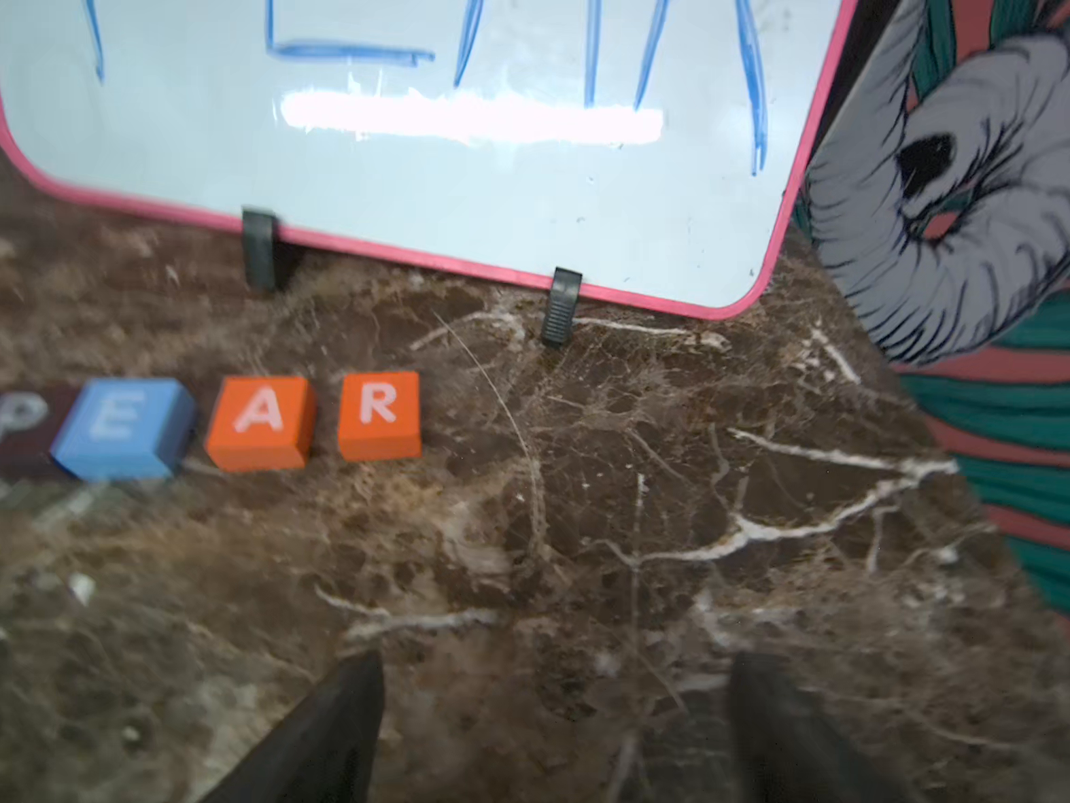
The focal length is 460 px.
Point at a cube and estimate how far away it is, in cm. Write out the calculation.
Pixel: (123, 437)
Edges: (124, 379), (124, 479)
Size in the image = 479 - 379 = 100 px
True size ≈ 3.5 cm
Depth = focal length * true size / size in the image = 460 * 3.5 / 100 = 16.1 cm
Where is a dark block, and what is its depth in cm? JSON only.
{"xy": [9, 429], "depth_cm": 15.1}
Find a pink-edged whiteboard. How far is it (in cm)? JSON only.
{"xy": [504, 140], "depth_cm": 19.5}
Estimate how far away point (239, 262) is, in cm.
22.6
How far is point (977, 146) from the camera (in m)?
0.28
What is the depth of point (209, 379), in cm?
19.0
